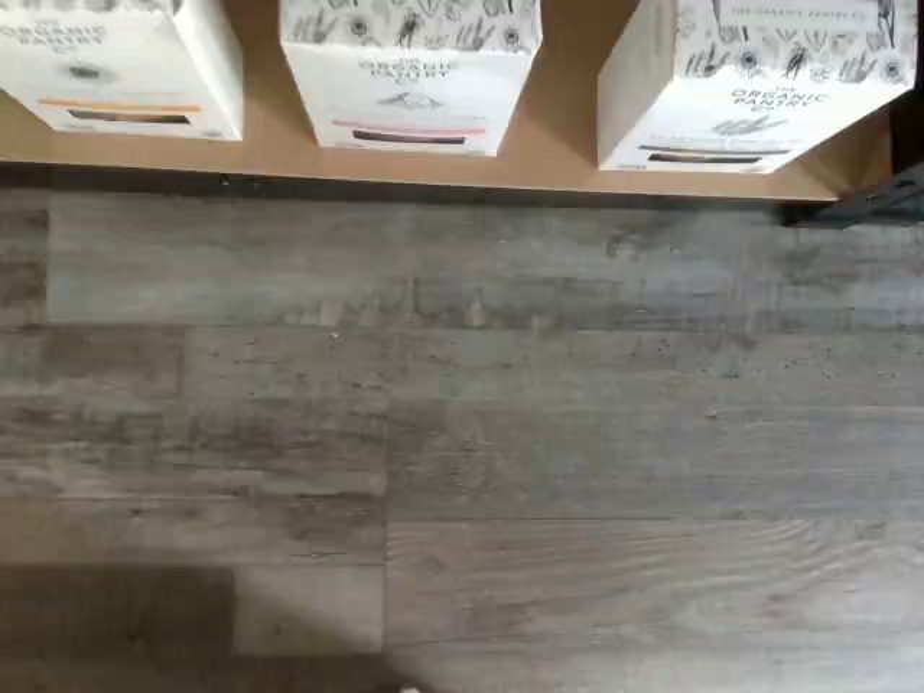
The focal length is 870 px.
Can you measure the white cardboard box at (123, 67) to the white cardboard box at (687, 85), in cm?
About 28.8 centimeters.
